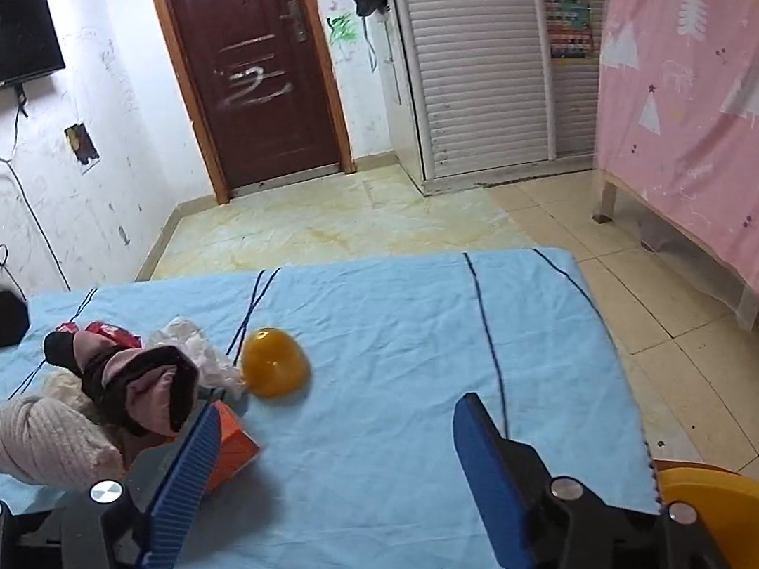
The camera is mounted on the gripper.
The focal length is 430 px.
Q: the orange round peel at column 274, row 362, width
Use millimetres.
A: 39
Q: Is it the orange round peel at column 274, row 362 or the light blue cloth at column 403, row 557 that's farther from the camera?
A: orange round peel
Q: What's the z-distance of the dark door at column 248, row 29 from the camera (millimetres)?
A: 2116
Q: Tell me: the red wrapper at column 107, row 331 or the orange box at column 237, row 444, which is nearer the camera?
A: orange box
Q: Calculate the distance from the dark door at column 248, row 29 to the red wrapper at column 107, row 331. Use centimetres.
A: 247.8
